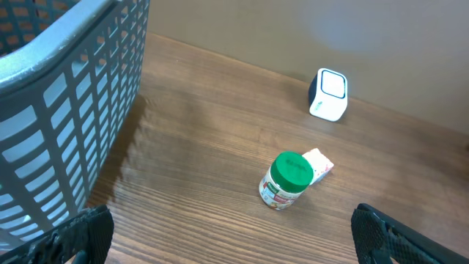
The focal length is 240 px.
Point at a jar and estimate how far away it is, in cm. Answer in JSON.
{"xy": [287, 180], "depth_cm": 36.0}
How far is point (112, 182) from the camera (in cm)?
37.2
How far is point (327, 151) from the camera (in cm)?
56.1
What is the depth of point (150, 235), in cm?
33.5
